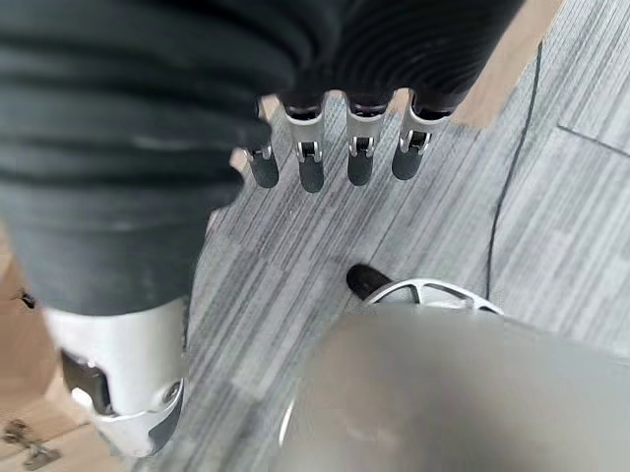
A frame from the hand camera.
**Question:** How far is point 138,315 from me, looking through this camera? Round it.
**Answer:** 7cm

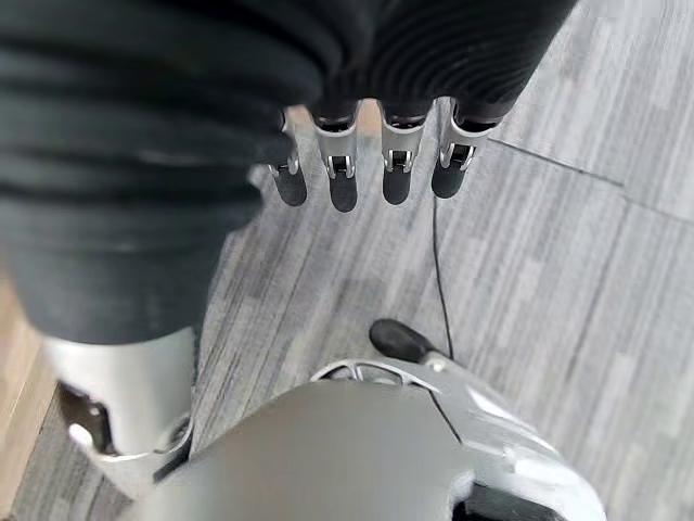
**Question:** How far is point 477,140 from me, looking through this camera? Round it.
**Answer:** 13cm

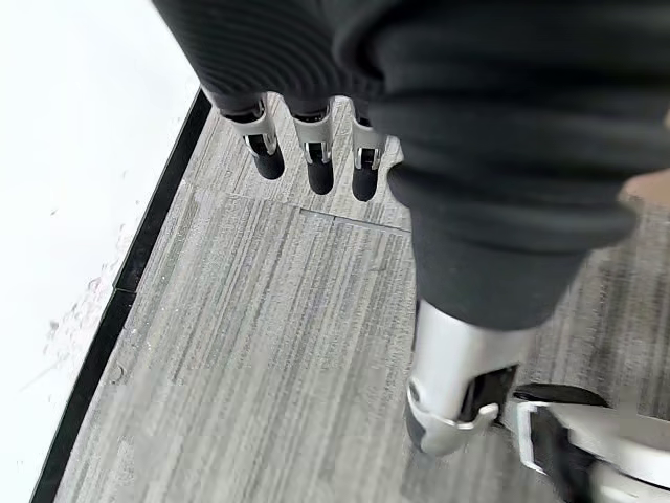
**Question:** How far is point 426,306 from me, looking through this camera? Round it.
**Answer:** 9cm

